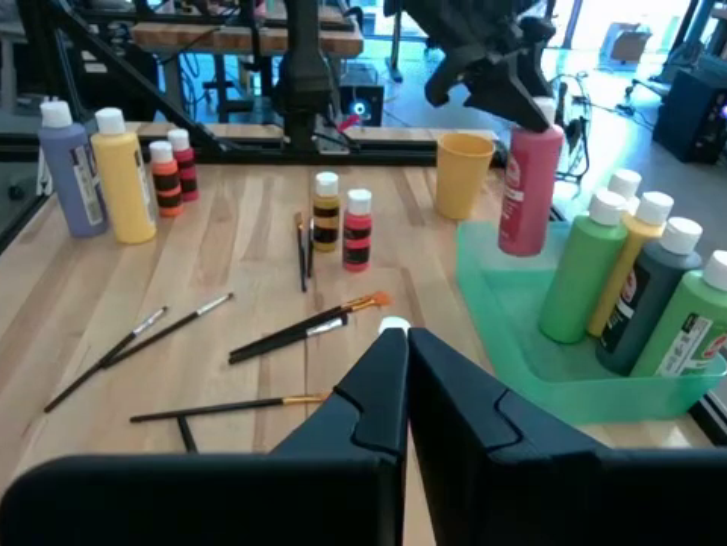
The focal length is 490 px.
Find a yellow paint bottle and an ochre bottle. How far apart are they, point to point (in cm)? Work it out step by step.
Yellow paint bottle: at (126, 191), depth ≈ 57.6 cm
Ochre bottle: at (326, 181), depth ≈ 58.4 cm
Gap in the image plane ≈ 23.7 cm
Depth gap = 58.4 - 57.6 = 0.8 cm
Straight-line distance = √(gap in the image plane² + depth gap²) = √(23.7² + 0.8²) = 23.7 cm
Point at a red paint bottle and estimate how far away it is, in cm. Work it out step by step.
Pixel: (356, 252)
Edges: (354, 272), (360, 190)
Apparent span = √((360 - 354)² + (272 - 190)²) = 82 px
True span ≈ 10.0 cm
Distance = focal length × true span / apparent span = 490 × 10.0 / 82 = 59.8 cm
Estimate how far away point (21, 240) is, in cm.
60.5
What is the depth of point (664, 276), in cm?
41.6
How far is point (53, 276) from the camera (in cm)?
55.3
